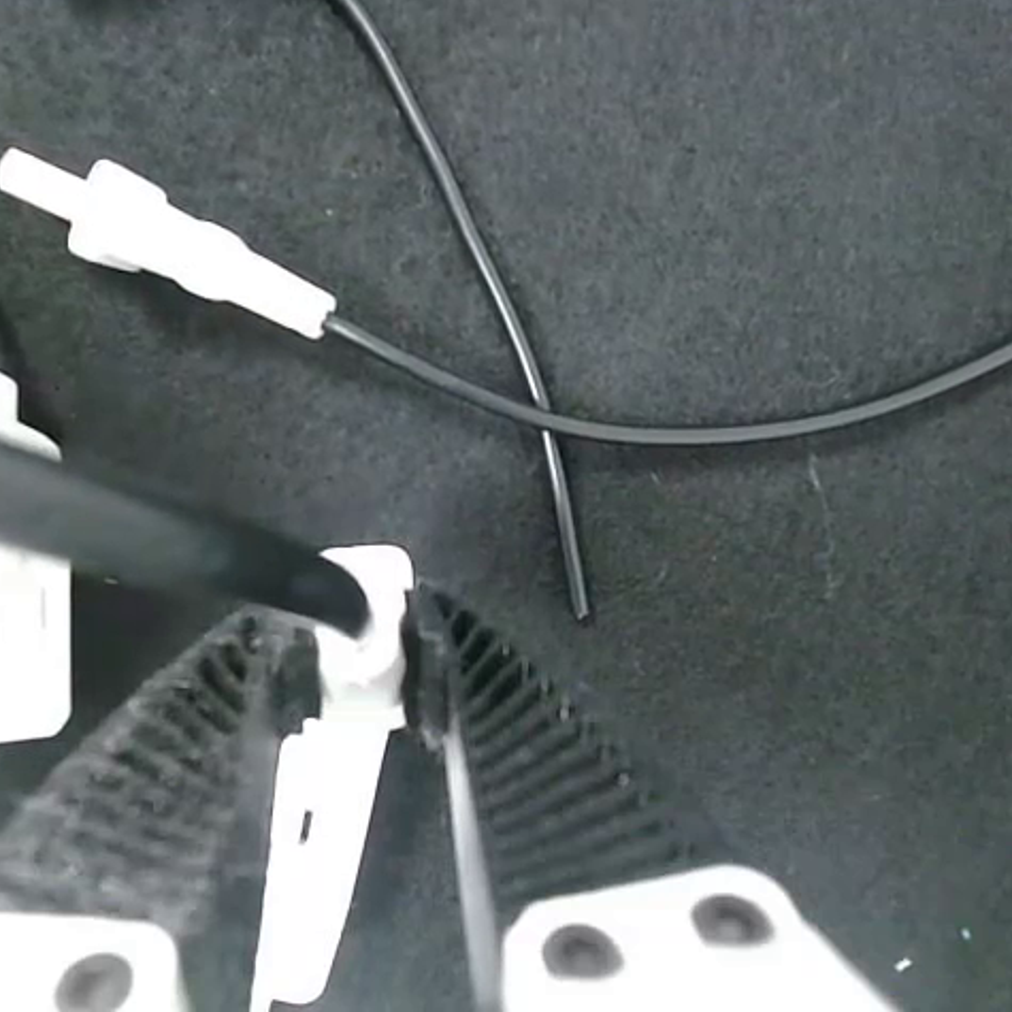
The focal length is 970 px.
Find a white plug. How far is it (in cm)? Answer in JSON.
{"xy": [128, 229], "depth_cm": 14.2}
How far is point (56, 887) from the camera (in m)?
0.08
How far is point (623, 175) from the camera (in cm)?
15.9
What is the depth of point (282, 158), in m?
0.16
